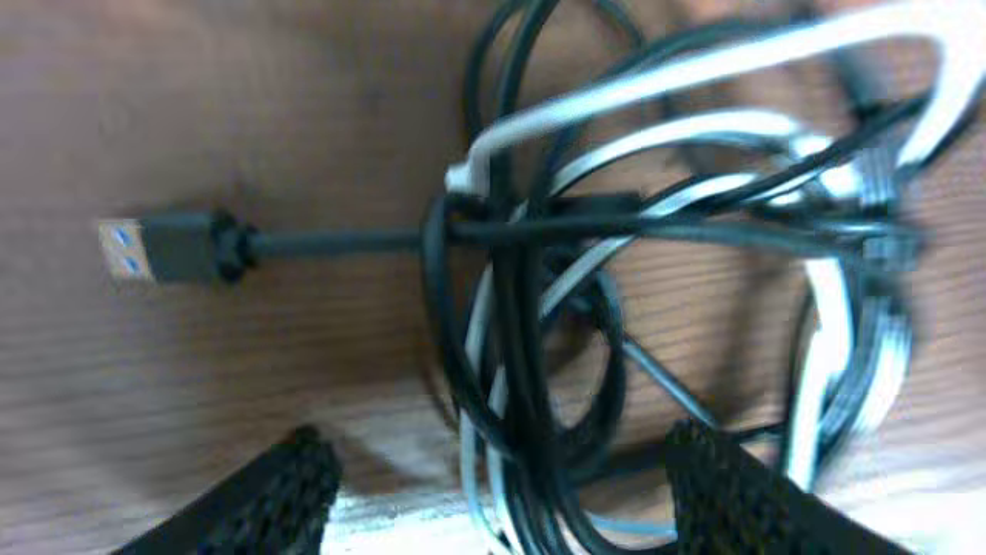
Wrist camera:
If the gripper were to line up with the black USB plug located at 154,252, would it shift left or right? Pretty sure it's left.
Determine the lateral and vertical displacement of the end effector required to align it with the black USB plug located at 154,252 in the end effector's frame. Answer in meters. Move the gripper 0.071 m left and 0.031 m up.
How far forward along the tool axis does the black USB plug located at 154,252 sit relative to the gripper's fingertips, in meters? 0.025 m forward.
